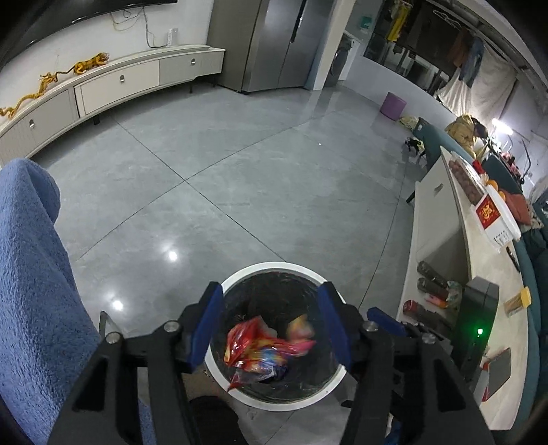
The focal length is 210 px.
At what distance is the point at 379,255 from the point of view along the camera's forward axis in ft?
2.558

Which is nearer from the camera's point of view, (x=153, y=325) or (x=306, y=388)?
(x=306, y=388)

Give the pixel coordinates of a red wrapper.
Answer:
[253, 345]

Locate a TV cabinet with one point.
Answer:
[115,85]

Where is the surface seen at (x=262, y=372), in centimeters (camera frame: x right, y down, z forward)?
(-1.7, 27.9, 34.5)

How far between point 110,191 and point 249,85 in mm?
1322

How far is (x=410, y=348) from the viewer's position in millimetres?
69

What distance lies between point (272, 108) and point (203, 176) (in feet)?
3.118

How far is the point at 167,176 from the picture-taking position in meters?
0.769

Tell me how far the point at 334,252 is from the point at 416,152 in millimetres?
1868

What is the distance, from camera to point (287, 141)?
3.686ft

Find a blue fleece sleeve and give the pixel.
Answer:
(30,274)

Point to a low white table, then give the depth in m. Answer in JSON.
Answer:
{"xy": [437, 212], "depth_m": 0.603}

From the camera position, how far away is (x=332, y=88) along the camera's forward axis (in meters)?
2.380

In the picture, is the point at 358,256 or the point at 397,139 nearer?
the point at 358,256

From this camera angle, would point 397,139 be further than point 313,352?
Yes

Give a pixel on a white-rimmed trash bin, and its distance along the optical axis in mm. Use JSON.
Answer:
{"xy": [274, 267], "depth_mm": 354}

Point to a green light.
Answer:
(480, 331)

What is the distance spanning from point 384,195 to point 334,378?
1.040 metres

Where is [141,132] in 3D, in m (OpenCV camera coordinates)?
(-0.727, -0.551, 0.921)

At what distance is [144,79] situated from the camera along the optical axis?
92.3cm

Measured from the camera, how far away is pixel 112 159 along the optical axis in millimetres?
764

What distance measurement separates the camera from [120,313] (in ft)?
1.460
